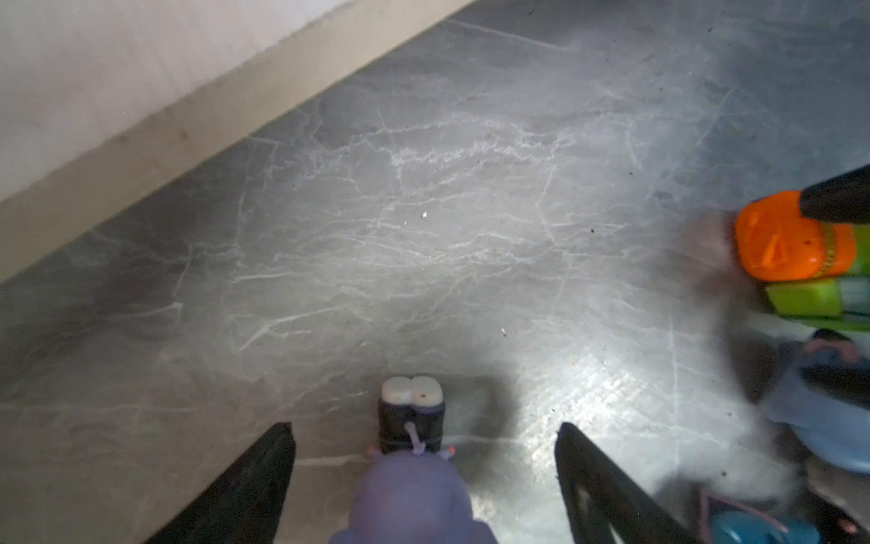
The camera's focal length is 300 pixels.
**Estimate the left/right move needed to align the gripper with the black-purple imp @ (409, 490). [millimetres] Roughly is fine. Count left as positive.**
3

